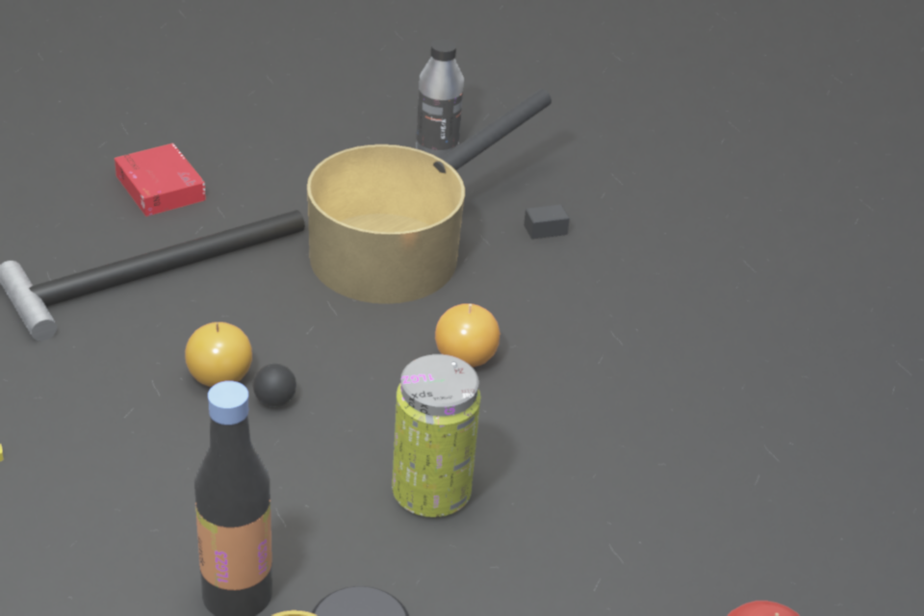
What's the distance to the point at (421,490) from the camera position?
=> 1.32 meters
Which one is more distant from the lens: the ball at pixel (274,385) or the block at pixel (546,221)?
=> The block
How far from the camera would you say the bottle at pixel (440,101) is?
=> 1.76 meters
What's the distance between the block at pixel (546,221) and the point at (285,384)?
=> 0.41 meters
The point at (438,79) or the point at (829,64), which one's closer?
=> The point at (438,79)
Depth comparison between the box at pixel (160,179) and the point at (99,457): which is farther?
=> The box at pixel (160,179)
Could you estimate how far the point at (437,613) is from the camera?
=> 1.26 meters
